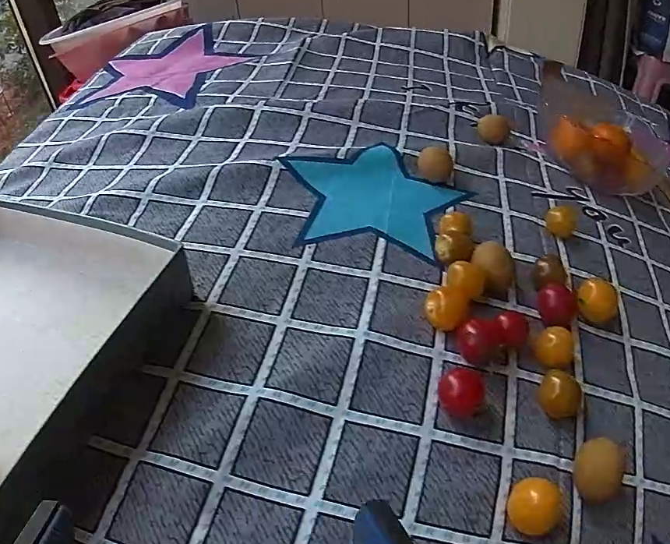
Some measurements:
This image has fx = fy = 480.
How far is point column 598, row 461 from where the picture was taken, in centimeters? That's 17.3 cm.
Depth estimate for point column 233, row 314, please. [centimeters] Approximately 23.9 cm.
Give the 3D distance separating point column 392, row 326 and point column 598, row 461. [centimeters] It comes to 11.9 cm.
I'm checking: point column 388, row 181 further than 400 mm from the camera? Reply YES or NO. NO
